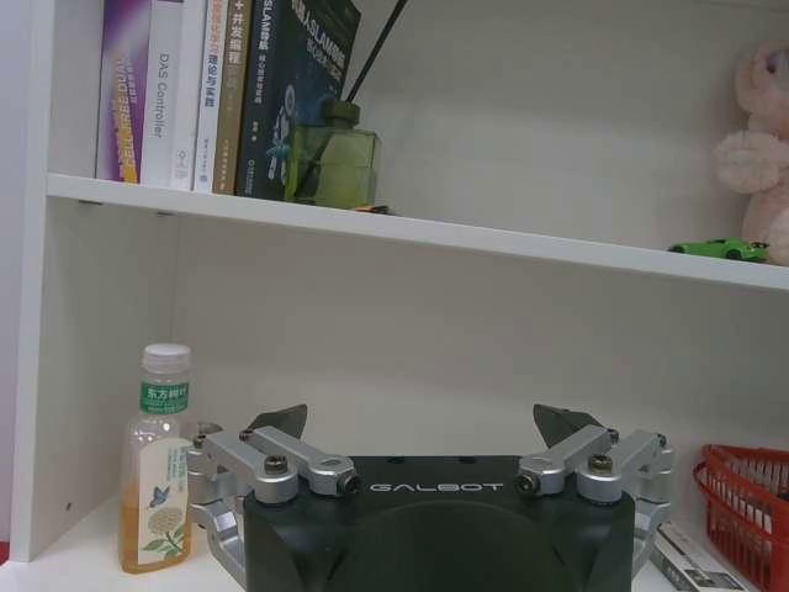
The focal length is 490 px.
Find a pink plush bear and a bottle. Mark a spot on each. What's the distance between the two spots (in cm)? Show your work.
Pink plush bear: pixel (752, 157), depth ~ 51.1 cm
Bottle: pixel (333, 160), depth ~ 50.3 cm
Gap in the image plane ~ 44.4 cm
Depth gap = 51.1 - 50.3 = 0.8 cm
Straight-line distance = sqrt(gap in the image plane**2 + depth gap**2) = sqrt(44.4**2 + 0.8**2) = 44.4 cm
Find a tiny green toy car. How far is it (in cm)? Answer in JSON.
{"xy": [737, 249], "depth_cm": 43.9}
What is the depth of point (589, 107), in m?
0.61
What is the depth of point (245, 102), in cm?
43.8
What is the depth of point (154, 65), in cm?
44.3
